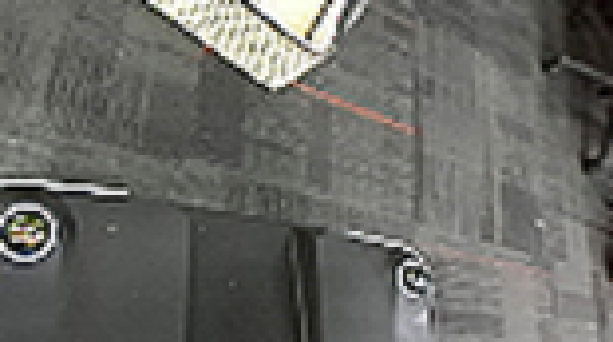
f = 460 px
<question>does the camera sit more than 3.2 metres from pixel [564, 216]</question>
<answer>No</answer>
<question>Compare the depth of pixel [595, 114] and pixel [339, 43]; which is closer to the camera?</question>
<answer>Pixel [339, 43]</answer>
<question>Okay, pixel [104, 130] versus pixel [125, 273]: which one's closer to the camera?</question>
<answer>Pixel [125, 273]</answer>
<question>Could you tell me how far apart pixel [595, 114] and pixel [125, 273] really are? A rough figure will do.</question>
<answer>2.07 metres</answer>
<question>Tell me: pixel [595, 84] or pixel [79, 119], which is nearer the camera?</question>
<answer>Pixel [79, 119]</answer>
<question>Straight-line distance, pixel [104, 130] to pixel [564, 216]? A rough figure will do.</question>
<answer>1.53 metres</answer>
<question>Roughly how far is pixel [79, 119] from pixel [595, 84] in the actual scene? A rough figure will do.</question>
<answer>2.07 metres</answer>
